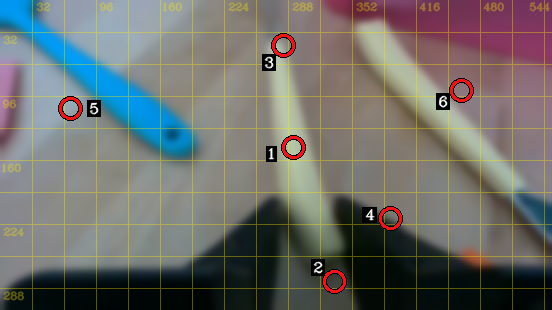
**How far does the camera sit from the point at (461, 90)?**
About 14.6cm.

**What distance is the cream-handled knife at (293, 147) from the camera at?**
About 11.1cm.

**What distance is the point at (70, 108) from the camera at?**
About 12.8cm.

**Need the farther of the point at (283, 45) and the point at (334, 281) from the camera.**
The point at (283, 45).

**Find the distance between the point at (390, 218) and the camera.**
About 10.9cm.

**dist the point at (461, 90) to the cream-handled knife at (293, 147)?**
About 10.2cm.

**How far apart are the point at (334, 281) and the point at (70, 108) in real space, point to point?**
About 13.7cm.

